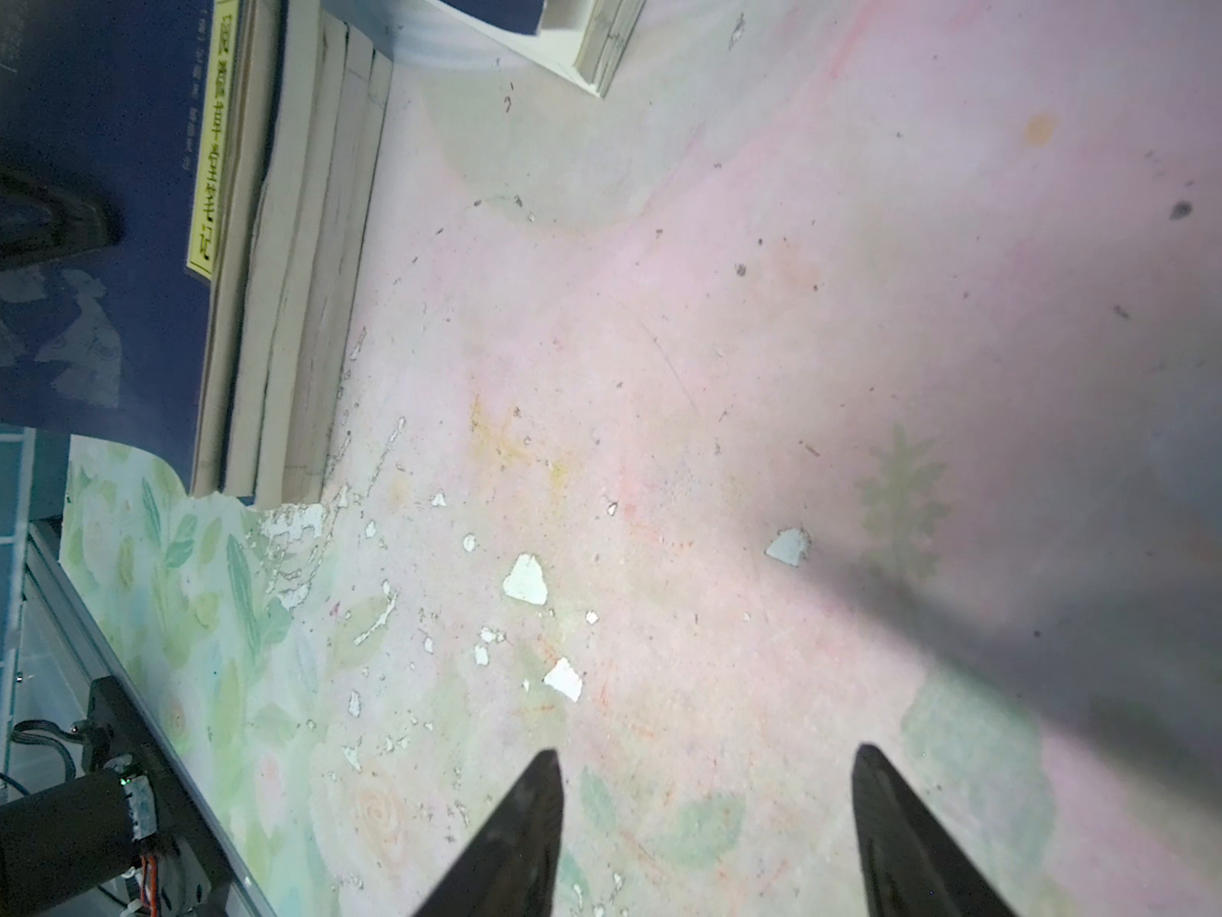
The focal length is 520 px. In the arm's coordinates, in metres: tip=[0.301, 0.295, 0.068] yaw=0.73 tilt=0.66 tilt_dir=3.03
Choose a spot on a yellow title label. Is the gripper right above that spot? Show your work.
Yellow title label: pixel (225, 74)
Spot straight below the gripper: (779, 666)
Error right in the image ~ -0.178 m
Error up in the image ~ 0.175 m
Image right, in the arm's axes = (cos(yaw), sin(yaw)) = (cos(0.73), sin(0.73)) = (0.745, 0.667)
Image up, in the arm's axes = (-sin(yaw), cos(yaw)) = (-0.667, 0.745)
Move = error right * image right + error up * image up = -0.178 * (0.745, 0.667) + 0.175 * (-0.667, 0.745) = (-0.249, 0.012) m
New position = tip + move = (0.301, 0.295) + (-0.249, 0.012) = (0.052, 0.307) m
Distance to move = sqrt((-0.249)**2 + 0.012**2) = 0.249 m
Lined up (within 0.02 m)? 0.249 >= 0.02, so no
